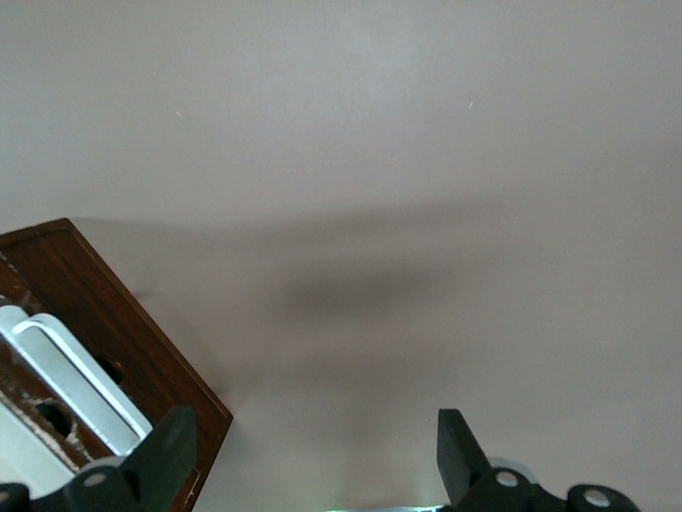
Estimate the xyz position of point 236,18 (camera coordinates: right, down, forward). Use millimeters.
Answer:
(-117, -264, 445)

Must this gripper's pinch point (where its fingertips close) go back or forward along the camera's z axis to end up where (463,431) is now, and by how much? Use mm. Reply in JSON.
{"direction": "back", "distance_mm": 34}

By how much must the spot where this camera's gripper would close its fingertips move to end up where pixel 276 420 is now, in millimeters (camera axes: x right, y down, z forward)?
(-90, 189, 463)

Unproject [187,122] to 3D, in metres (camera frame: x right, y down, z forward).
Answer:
(-0.185, -0.164, 0.484)

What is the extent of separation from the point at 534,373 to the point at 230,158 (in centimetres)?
50.1

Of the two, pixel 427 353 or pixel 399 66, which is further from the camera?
pixel 427 353

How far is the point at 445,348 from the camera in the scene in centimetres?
57.3

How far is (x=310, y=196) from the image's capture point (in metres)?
0.509

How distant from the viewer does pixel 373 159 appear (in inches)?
19.31

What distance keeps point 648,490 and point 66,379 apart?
0.817 metres

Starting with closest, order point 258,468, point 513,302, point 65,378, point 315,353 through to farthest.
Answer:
1. point 65,378
2. point 513,302
3. point 315,353
4. point 258,468

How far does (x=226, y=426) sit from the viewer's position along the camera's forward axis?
0.599 metres

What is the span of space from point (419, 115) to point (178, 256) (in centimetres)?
35.1

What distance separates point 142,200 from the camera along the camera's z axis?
20.42 inches

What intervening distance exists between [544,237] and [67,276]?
57.5 centimetres

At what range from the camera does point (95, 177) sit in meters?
0.511

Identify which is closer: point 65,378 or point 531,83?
point 65,378

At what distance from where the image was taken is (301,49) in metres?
0.453

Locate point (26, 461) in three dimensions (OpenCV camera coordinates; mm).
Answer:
(-271, 170, 352)

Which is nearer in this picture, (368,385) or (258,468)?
(368,385)

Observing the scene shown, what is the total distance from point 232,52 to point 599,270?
516 millimetres

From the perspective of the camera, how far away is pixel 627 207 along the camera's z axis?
19.58 inches

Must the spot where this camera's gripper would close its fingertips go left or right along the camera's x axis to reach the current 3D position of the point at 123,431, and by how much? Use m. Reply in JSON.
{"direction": "left", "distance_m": 0.211}

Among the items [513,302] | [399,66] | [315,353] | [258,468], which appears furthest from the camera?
[258,468]

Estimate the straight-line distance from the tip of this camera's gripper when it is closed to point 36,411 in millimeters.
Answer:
348

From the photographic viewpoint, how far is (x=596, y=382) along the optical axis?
1.907 feet

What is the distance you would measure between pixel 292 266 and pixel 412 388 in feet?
0.821
